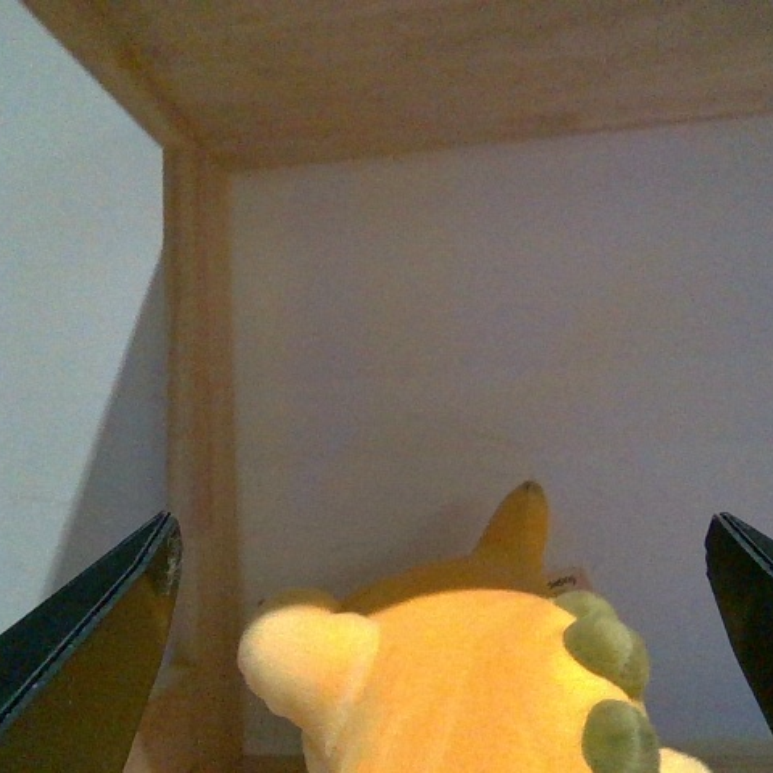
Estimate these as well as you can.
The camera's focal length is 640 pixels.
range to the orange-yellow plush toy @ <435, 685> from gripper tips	0.122 m
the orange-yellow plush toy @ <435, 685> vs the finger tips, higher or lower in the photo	lower
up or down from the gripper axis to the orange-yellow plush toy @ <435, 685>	down
